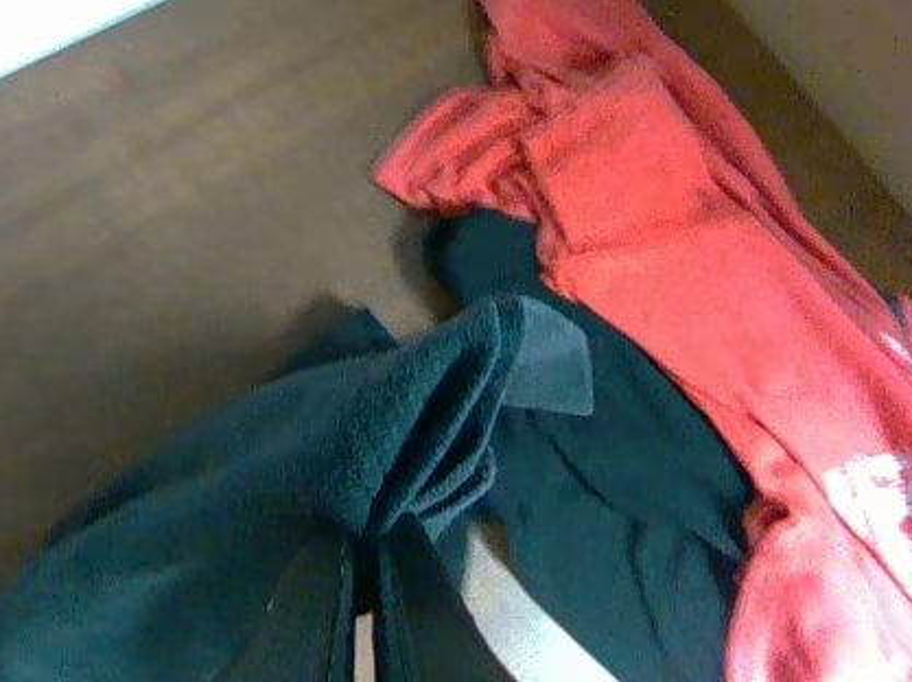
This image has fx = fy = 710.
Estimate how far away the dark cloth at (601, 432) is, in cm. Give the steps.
Real span ≈ 13.1 cm
Edges: (502, 522), (664, 375)
Apparent span = √((664 - 502)² + (522 - 375)²) = 219 px
Distance = focal length × real span / apparent span = 710 × 13.1 / 219 = 42.5 cm
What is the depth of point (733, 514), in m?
0.41
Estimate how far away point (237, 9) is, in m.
0.52
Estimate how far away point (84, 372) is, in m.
0.43
